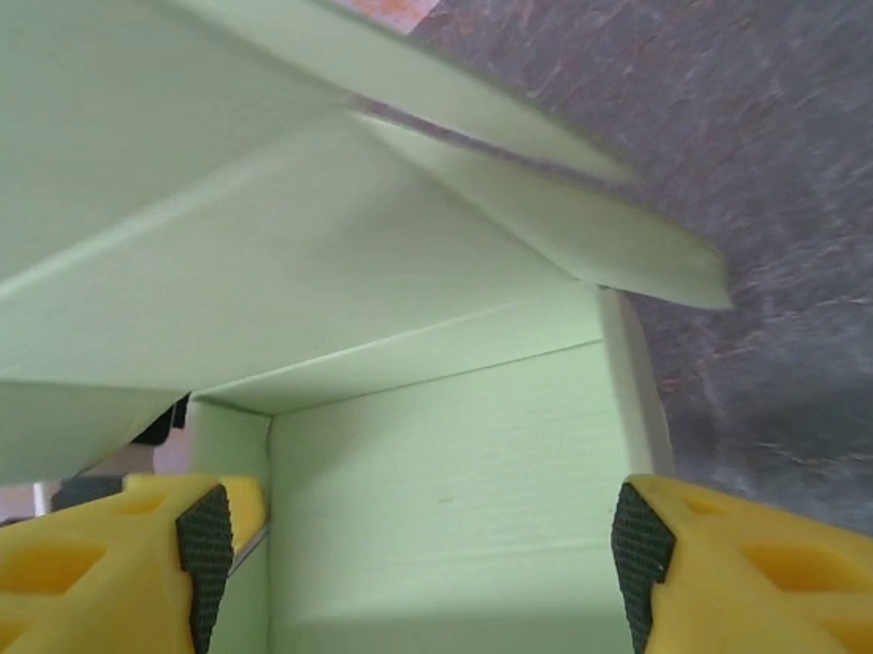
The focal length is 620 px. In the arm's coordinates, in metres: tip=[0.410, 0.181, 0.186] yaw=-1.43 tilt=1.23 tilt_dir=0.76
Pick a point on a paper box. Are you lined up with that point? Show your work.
Paper box: at (162, 202)
Spot straight below the gripper: right of the picture
Gap right in the picture ≈ -0.007 m
Gap up in the picture ≈ 0.042 m
Picture right, in the arm's axes = (cos(yaw), sin(yaw)) = (cos(-1.43), sin(-1.43)) = (0.140, -0.990)
Picture up, in the arm's axes = (-sin(yaw), cos(yaw)) = (0.990, 0.140)
Move = gap right * picture right + gap up * picture up = -0.007 * (0.140, -0.990) + 0.042 * (0.990, 0.140) = (0.041, 0.013) m
Target = tip + move = (0.410, 0.181) + (0.041, 0.013) = (0.451, 0.194) m
Distance to move = sqrt(0.041^2 + 0.013^2) = 0.043 m
Lined up (within 0.02 m)? 0.043 >= 0.02, so no
